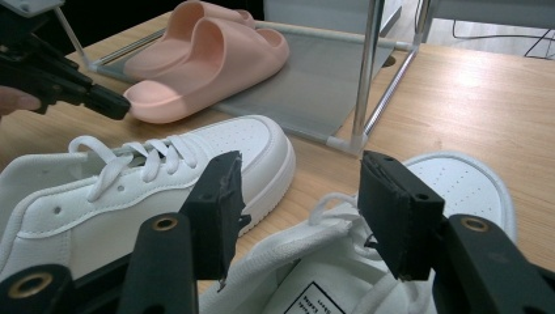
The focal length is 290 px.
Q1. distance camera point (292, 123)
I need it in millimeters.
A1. About 333 millimeters.

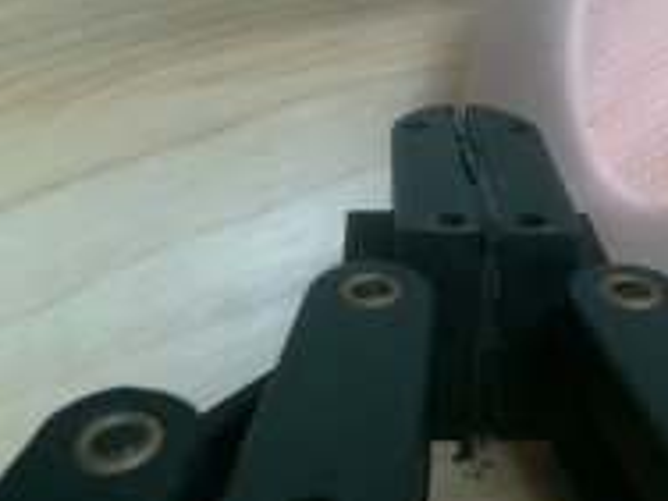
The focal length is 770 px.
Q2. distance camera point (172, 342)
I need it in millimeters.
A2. About 118 millimeters.

